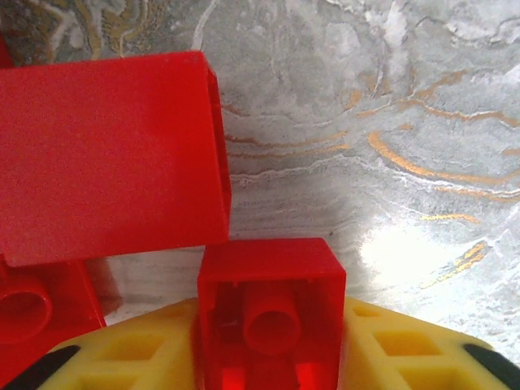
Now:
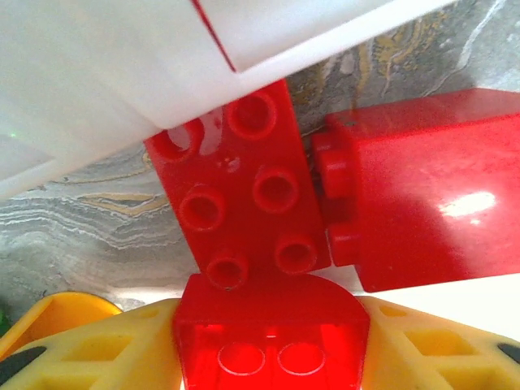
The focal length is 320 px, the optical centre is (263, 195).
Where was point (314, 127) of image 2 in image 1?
hidden
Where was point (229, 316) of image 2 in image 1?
moved
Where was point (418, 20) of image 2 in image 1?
[144, 0]
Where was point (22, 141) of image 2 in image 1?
out of view
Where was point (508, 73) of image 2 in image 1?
[243, 62]
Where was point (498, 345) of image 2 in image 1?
on the gripper
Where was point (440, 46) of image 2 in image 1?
[171, 28]
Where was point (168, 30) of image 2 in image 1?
out of view
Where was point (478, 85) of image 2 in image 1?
[216, 71]
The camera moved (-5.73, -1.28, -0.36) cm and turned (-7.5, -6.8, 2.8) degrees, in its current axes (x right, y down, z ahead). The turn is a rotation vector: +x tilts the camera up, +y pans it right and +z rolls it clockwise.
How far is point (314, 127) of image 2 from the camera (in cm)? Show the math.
Same point in image 1: hidden, so can't triangulate
Depth by eye ~ 8.3 cm
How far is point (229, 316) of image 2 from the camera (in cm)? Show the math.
Same point in image 1: it moved, so can't triangulate
Depth by eye ~ 7.3 cm
